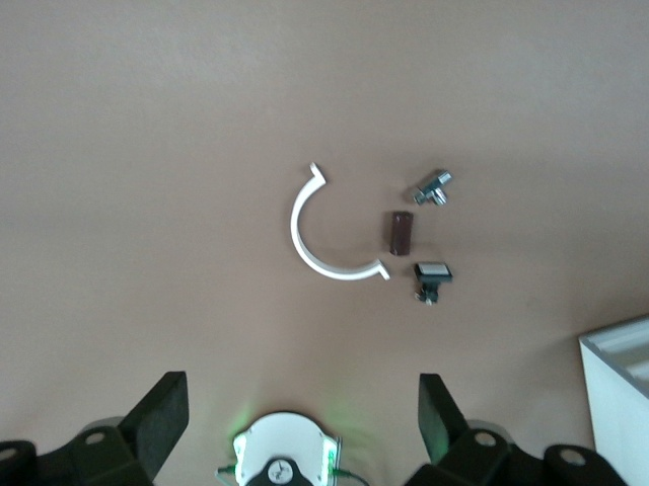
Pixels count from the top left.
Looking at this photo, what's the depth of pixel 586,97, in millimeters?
I'd estimate 522 millimeters.
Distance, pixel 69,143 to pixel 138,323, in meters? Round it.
Estimated: 0.29 meters.
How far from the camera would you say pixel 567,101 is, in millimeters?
It's about 523 millimeters away.
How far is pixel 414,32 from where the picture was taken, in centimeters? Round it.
Somewhere near 49 centimeters.
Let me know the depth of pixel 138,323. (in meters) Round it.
Depth: 0.64 meters.
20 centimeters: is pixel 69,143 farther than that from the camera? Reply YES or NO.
YES
